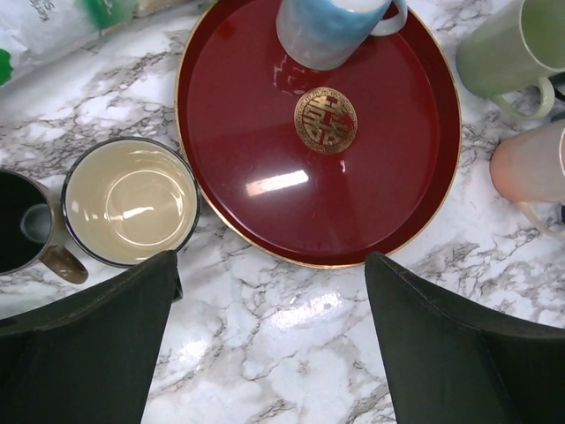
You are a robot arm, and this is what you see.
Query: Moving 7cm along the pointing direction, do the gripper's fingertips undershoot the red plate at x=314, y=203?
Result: yep
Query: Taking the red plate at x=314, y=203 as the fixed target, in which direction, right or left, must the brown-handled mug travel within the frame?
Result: right
